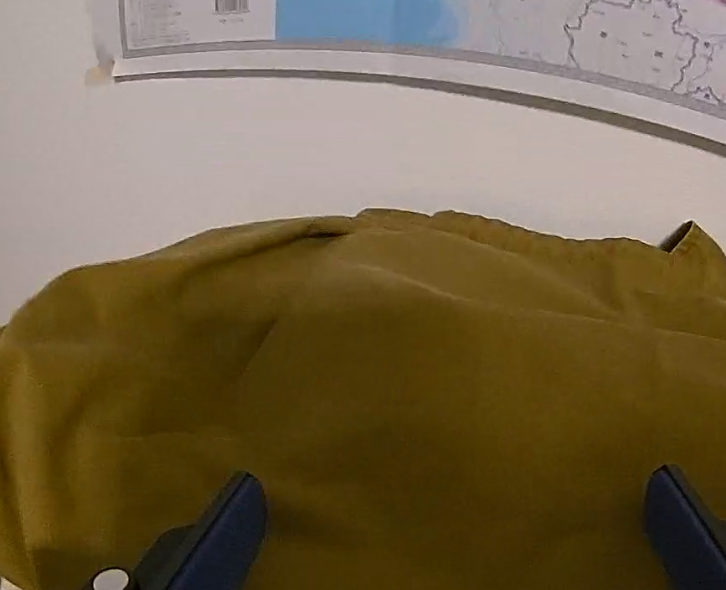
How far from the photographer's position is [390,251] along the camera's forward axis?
0.716 feet

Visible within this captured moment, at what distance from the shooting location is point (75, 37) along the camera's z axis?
31.6 centimetres

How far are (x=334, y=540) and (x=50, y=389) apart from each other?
0.286 feet

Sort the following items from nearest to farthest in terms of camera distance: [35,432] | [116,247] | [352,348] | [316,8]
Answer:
[35,432] → [352,348] → [316,8] → [116,247]

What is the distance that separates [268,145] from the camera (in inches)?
12.14

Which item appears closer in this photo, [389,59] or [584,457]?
[584,457]

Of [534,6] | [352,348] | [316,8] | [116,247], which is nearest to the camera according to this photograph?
[352,348]

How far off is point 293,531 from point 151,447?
46 millimetres

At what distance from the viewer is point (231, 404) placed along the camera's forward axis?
15.1 centimetres

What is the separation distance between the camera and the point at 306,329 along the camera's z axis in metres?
0.167

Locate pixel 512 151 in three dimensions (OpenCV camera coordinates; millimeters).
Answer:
(75, -76, 254)

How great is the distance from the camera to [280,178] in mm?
317

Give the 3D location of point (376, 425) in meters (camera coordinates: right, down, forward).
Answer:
(0.003, 0.035, 0.136)

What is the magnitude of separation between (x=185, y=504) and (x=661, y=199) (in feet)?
0.829

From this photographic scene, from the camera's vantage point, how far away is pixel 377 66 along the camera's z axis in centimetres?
25.6

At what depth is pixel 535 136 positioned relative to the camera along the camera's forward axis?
0.801 feet

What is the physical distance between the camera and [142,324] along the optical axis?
0.531 feet

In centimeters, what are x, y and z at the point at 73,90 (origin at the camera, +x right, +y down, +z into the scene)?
(-23.7, -16.4, 34.3)

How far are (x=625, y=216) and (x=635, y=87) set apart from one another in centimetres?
7.1

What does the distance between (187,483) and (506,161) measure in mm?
217

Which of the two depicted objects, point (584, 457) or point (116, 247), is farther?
point (116, 247)

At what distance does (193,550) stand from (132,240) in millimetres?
369

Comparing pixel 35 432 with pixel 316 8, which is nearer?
pixel 35 432
